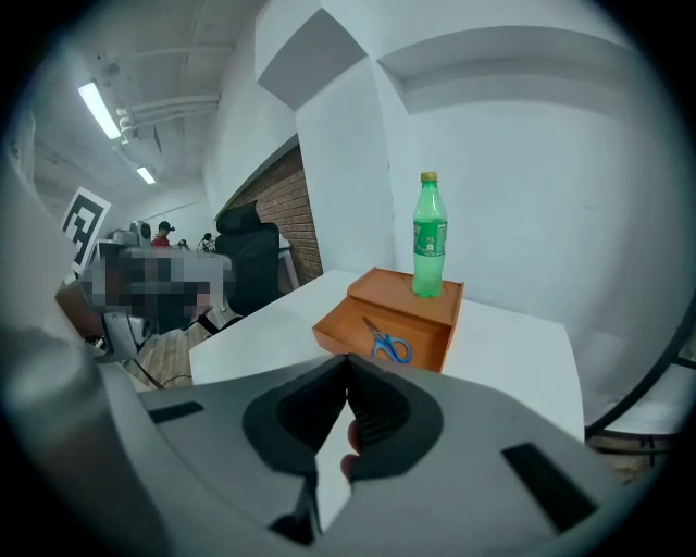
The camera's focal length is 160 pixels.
Question: How far from the camera would you say the box @ (x=339, y=325) is, in metres? No need to be exact.
Answer: From the viewpoint of this photo, the box @ (x=339, y=325) is 0.37 m away.

Question: How far from the camera would you say the spot at pixel (x=468, y=214) is, in metres? No need to be exact.
Answer: From the viewpoint of this photo, the spot at pixel (x=468, y=214) is 0.32 m away.

Question: How far from the camera would you say the spot at pixel (x=367, y=255) is, in metres? No need to be exact.
Answer: From the viewpoint of this photo, the spot at pixel (x=367, y=255) is 0.57 m away.

Question: How far from the camera would you say the spot at pixel (x=234, y=206) is, in metres? No need to be exact.
Answer: From the viewpoint of this photo, the spot at pixel (x=234, y=206) is 2.11 m away.

Question: How far from the camera would you say the spot at pixel (x=333, y=199) is, in metres? No need to be exact.
Answer: From the viewpoint of this photo, the spot at pixel (x=333, y=199) is 0.57 m away.

Question: How far from the camera would you say the spot at pixel (x=336, y=252) is, in metres? No need to be exact.
Answer: From the viewpoint of this photo, the spot at pixel (x=336, y=252) is 0.68 m away.

